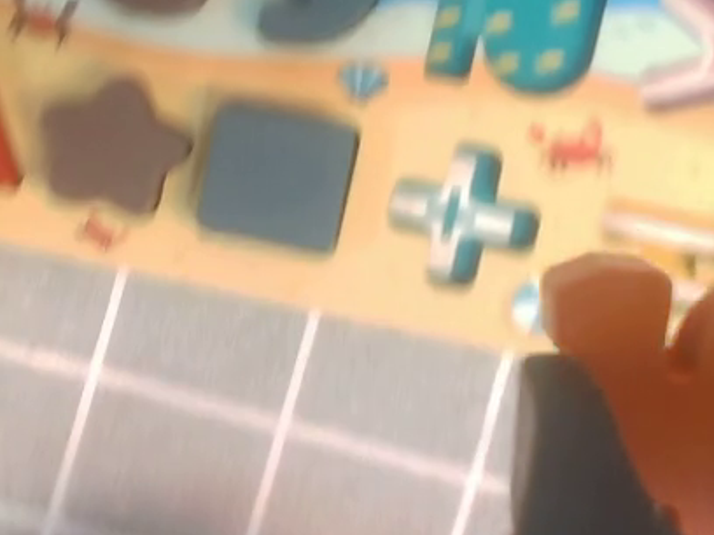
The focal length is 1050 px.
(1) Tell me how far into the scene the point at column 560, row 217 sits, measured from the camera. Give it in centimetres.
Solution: 25.9 centimetres
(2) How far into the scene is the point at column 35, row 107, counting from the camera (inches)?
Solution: 9.9 inches
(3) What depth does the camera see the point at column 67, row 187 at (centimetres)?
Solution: 25.5 centimetres
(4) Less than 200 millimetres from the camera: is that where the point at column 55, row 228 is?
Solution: nope
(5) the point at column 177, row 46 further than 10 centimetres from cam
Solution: yep
